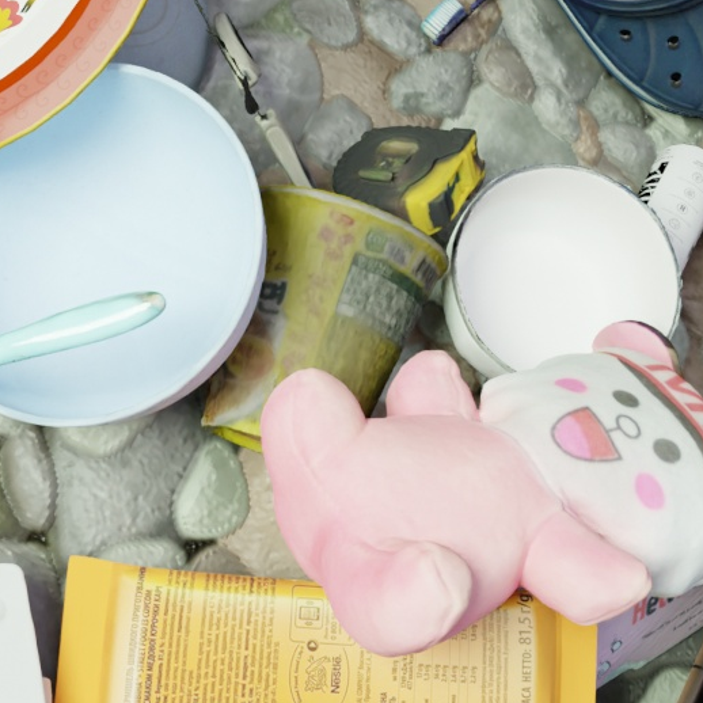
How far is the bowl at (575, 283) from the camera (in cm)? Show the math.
Endpoints: (446, 277), (681, 277)
Actual size ≈ 11.6 cm
Size in the image = 681 − 446 = 235 px
Focal length ≈ 1250 px
Depth = focal length × actual size ÷ size in the image = 1250 × 11.6 ÷ 235 = 61.7 cm
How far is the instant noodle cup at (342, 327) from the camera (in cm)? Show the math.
Endpoints: (328, 191), (257, 450)
Actual size ≈ 12.1 cm
Size in the image = √((328 − 257)² + (450 − 191)²) = 269 px
Depth = focal length × actual size ÷ size in the image = 1250 × 12.1 ÷ 269 = 56.2 cm
